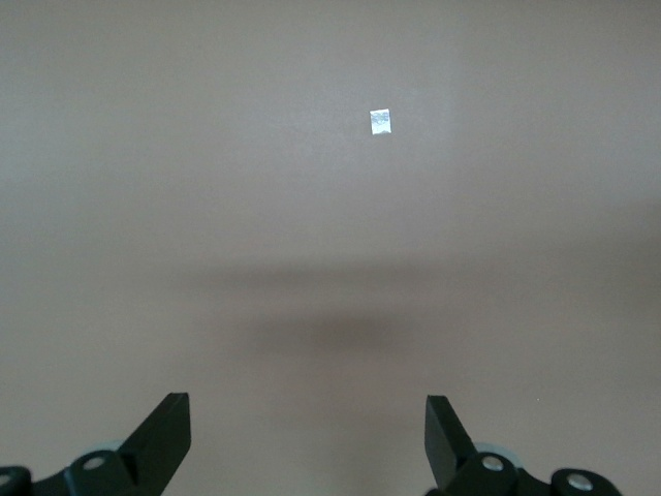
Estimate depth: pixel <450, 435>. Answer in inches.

4.7 inches

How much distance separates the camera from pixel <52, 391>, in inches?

22.5 inches

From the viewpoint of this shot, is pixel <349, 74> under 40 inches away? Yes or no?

Yes

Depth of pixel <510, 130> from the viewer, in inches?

20.0 inches

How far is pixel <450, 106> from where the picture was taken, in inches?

19.9 inches

